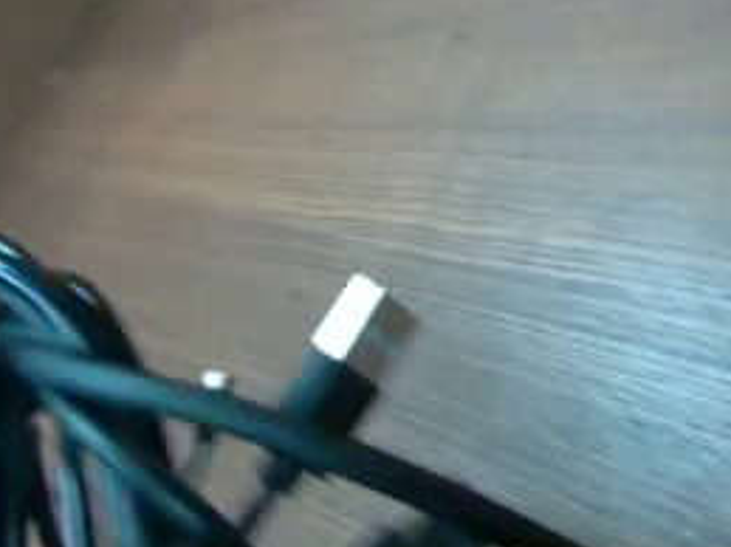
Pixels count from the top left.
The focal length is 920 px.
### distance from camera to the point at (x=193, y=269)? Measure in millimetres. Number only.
469

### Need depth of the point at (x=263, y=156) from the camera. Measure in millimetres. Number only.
472

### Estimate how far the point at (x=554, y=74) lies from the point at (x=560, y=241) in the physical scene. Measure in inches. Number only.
2.9

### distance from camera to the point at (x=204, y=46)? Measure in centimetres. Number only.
61.8

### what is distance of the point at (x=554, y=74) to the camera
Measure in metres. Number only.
0.321

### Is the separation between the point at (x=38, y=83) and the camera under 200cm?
Yes.

